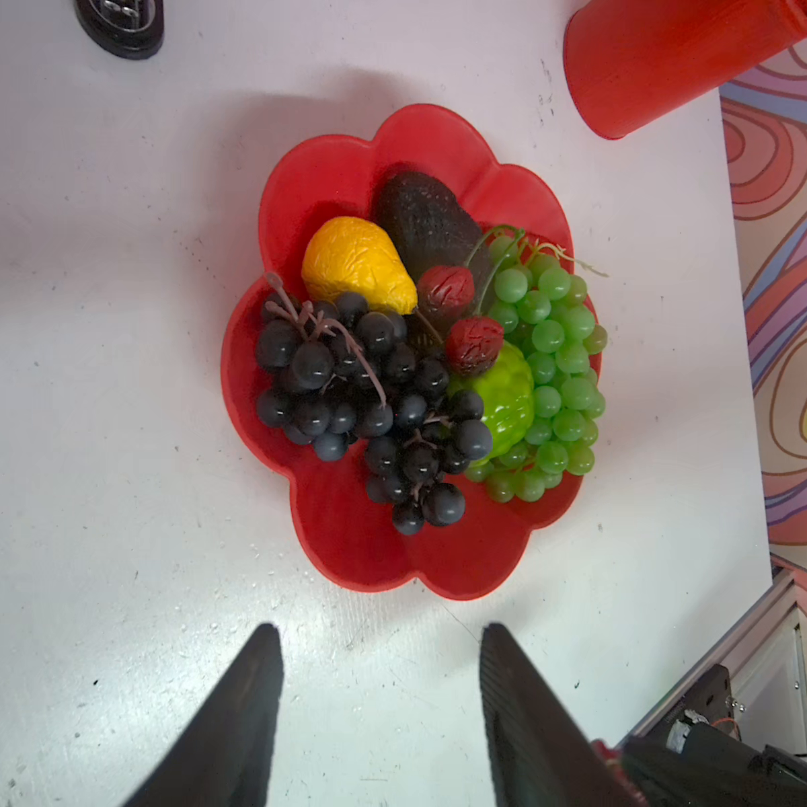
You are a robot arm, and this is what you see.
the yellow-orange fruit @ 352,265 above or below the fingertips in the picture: Above.
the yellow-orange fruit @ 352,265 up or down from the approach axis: Up.
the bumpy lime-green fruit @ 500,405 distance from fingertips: 6.6in.
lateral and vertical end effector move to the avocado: Right: 1.1in / up: 2.5in.
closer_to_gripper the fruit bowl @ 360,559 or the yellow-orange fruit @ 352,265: The fruit bowl.
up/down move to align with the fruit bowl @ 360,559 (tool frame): Down: 3.3in.
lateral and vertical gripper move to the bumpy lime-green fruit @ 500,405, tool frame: Right: 2.6in / down: 0.9in.
